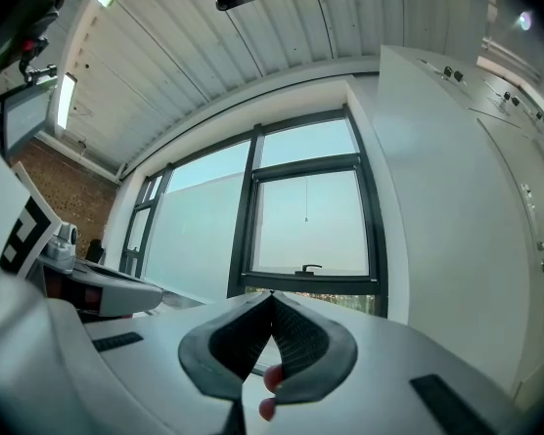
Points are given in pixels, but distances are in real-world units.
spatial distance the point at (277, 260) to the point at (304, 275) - 0.222 m.
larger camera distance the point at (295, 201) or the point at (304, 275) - The point at (295, 201).
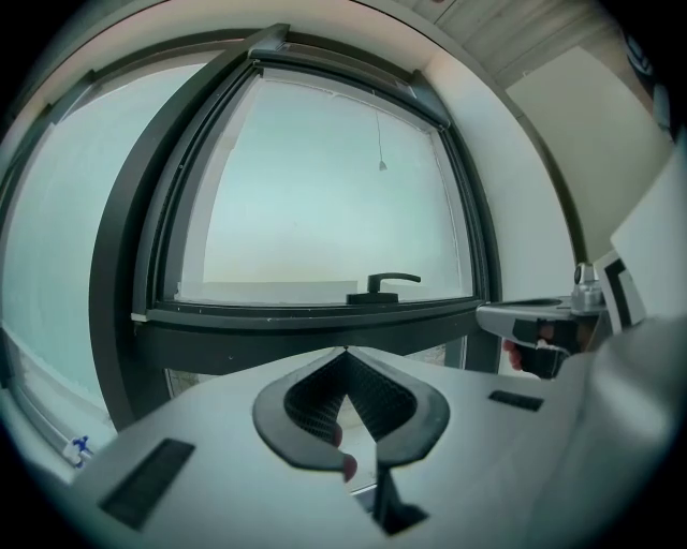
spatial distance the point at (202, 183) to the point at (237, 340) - 0.326 m.
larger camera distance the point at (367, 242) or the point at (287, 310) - The point at (367, 242).
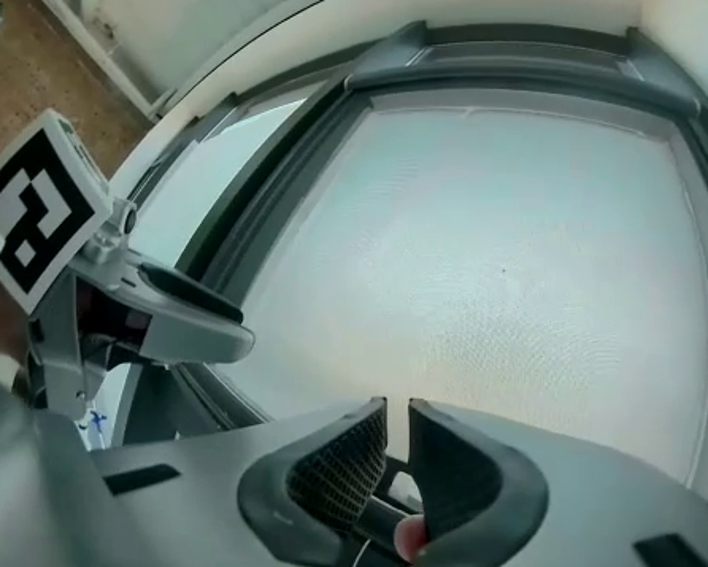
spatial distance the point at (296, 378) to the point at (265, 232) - 0.291 m.
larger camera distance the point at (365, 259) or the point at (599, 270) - The point at (365, 259).
